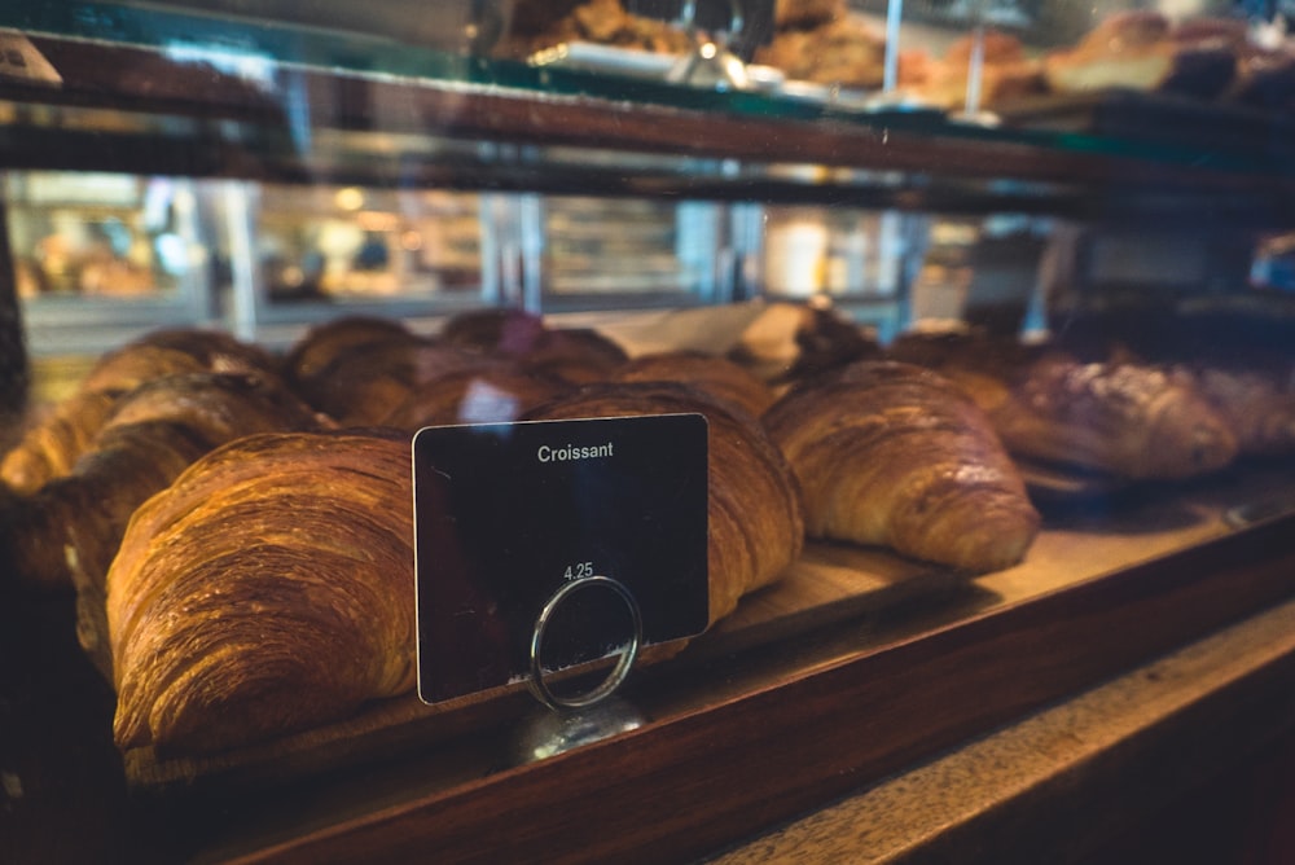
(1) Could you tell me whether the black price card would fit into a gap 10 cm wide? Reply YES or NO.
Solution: YES
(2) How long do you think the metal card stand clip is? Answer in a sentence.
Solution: It measures roughly 5.2 cm.
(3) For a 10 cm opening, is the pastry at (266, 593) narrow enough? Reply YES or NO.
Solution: YES
